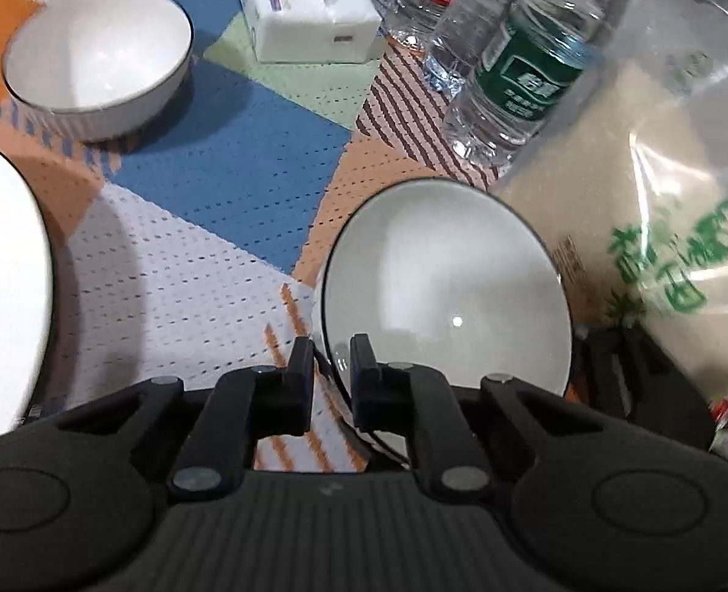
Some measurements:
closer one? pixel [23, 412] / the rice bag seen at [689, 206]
pixel [23, 412]

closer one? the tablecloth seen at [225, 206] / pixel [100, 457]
pixel [100, 457]

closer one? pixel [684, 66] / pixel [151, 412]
pixel [151, 412]

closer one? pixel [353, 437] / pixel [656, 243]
pixel [656, 243]

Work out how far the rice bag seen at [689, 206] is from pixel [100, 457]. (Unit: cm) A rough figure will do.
about 25 cm

